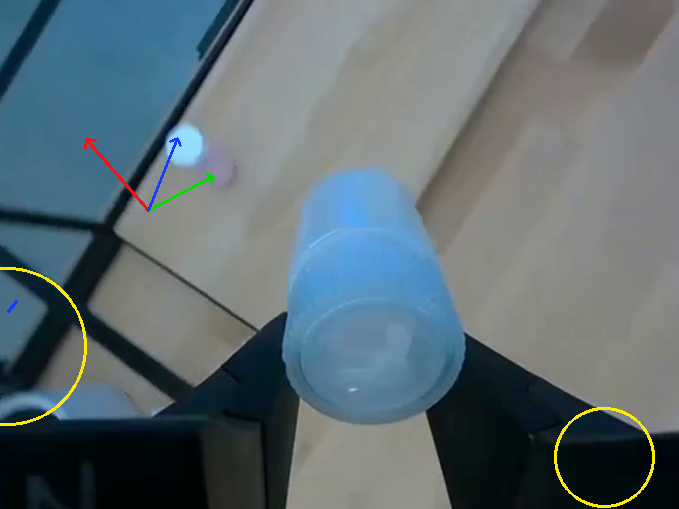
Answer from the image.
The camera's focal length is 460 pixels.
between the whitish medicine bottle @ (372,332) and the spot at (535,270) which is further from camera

The spot at (535,270).

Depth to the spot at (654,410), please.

33.1 centimetres.

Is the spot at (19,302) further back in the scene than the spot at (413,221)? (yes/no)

Yes.

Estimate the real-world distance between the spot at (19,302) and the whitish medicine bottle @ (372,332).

169.4 centimetres.

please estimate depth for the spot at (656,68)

35.6 centimetres.

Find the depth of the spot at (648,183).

34.8 centimetres.

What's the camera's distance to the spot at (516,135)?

36.7 centimetres.

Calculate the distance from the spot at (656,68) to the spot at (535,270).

18.1 centimetres.

